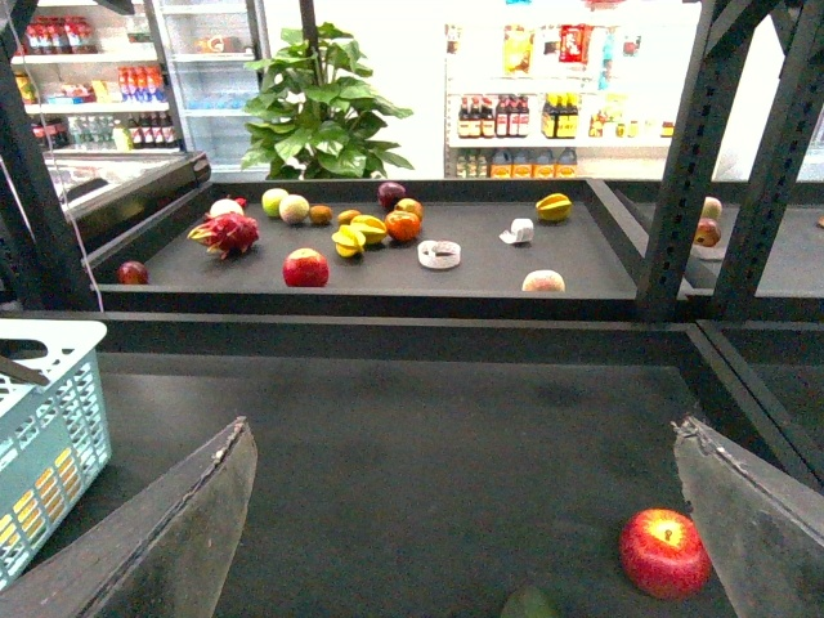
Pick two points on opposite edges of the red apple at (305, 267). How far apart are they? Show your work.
Physical size ≈ 9.3 cm
Edge pixels: (282, 267), (327, 267)
Apparent size = 327 − 282 = 45 px
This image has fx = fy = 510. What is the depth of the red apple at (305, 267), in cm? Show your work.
Depth = focal length × physical size / apparent size = 510 × 9.3 / 45 = 105.4 cm
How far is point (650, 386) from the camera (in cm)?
77.9
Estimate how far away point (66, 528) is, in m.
0.58
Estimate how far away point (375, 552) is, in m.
0.56
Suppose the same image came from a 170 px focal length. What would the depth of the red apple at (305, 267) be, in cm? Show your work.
Depth = focal length × physical size / apparent size = 170 × 9.3 / 45 = 35.1 cm
